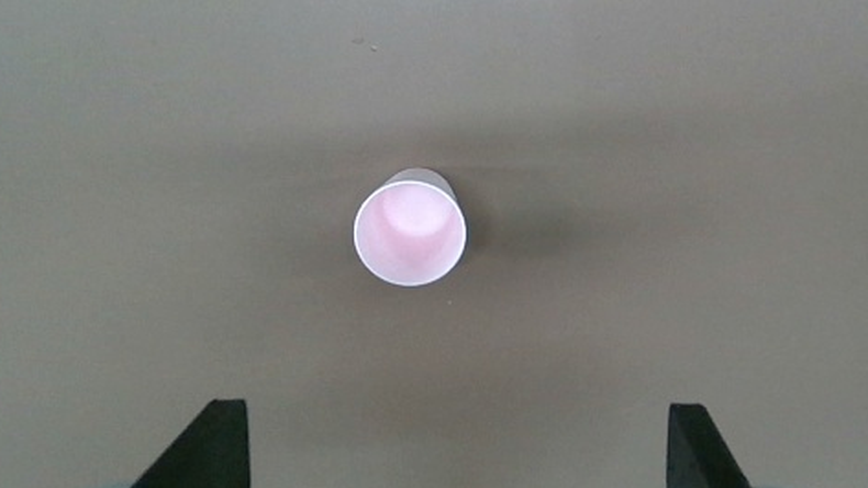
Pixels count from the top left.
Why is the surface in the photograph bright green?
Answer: It is not green; it is greyish brown.
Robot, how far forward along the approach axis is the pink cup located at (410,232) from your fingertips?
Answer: about 0.401 meters
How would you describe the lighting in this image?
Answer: Soft and diffuse, with faint shadows.
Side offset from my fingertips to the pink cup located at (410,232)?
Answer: 0.067 meters left
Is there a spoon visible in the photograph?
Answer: No, there is not.
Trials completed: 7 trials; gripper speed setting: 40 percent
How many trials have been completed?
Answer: A total of 7 trials have been completed.
